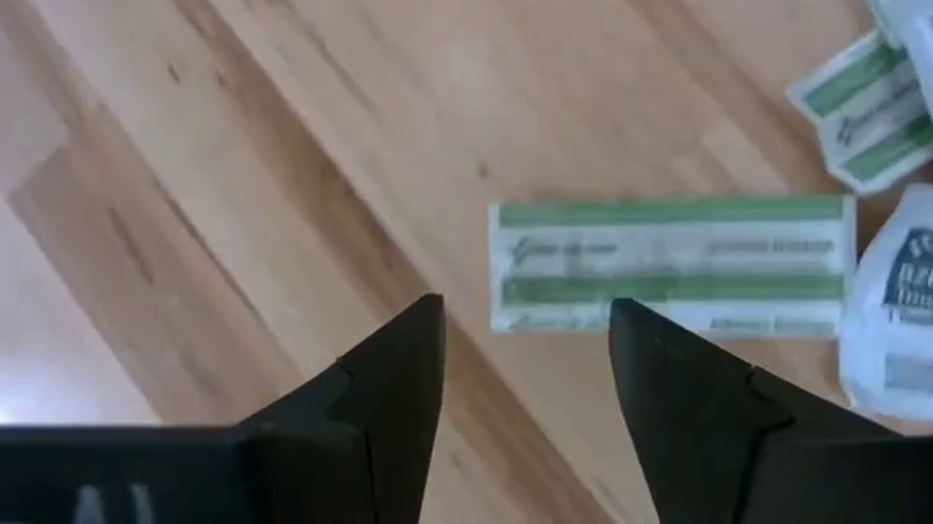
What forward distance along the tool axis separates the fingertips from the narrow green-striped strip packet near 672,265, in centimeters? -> 2.4
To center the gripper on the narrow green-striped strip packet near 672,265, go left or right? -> right
